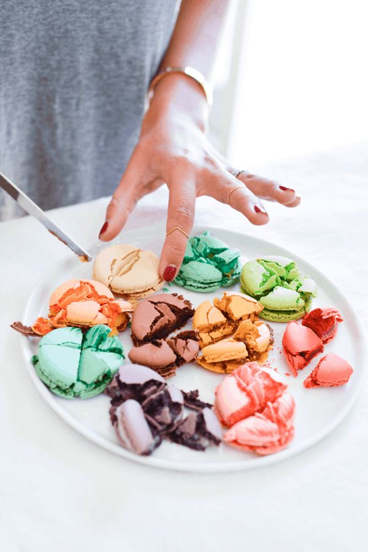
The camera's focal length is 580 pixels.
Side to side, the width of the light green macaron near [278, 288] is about 5.0cm.
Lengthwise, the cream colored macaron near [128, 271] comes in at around 4.6cm.
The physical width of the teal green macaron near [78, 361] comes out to 4.7cm.
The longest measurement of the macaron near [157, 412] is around 6.1cm.
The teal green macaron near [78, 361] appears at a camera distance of 30.7cm.
